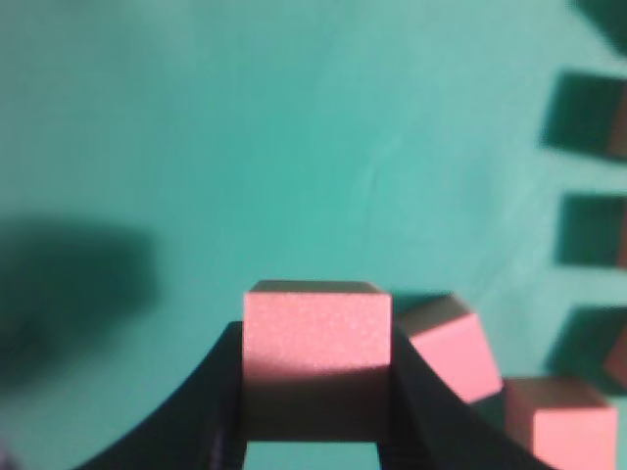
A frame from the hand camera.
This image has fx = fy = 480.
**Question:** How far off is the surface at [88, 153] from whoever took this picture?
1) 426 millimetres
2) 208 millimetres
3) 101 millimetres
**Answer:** 2) 208 millimetres

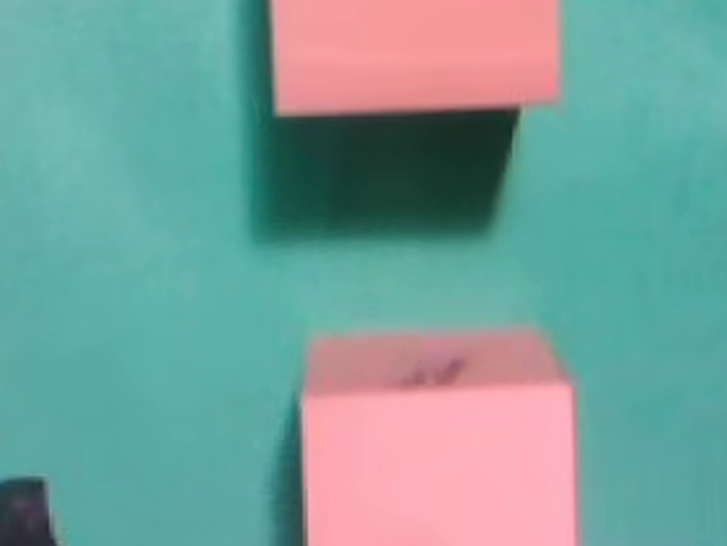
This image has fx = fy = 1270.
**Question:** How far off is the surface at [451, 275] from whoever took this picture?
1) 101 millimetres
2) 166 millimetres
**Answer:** 2) 166 millimetres

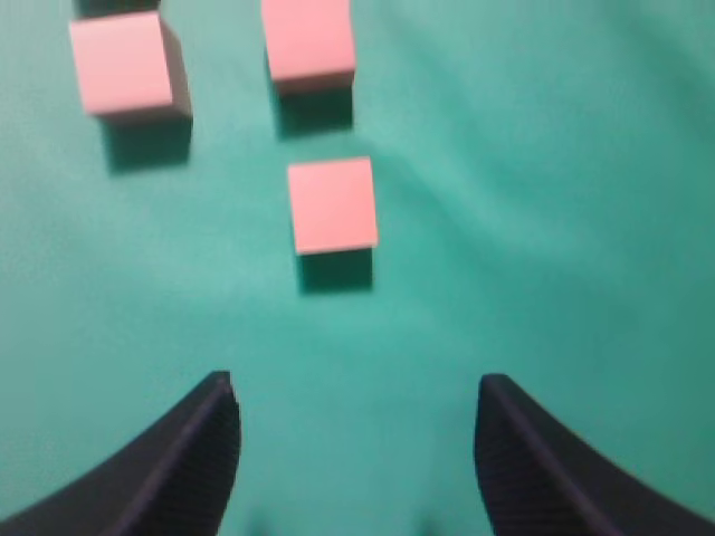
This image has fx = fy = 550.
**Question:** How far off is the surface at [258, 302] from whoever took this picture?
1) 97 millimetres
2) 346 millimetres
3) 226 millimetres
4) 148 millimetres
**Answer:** 3) 226 millimetres

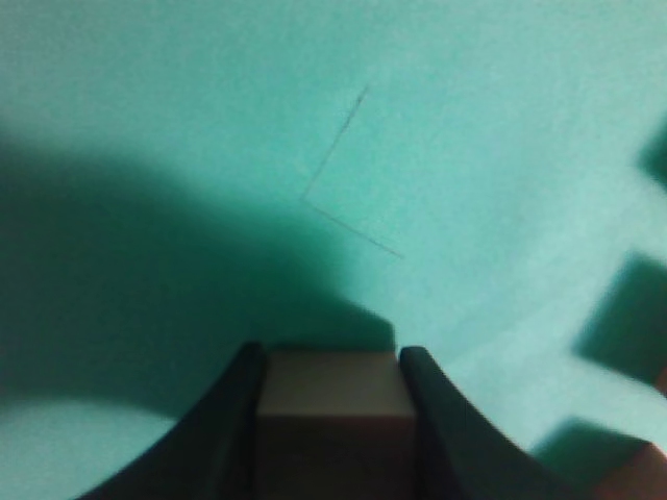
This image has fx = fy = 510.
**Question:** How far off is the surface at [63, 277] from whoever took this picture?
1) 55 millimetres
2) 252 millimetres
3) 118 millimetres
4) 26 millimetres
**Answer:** 3) 118 millimetres

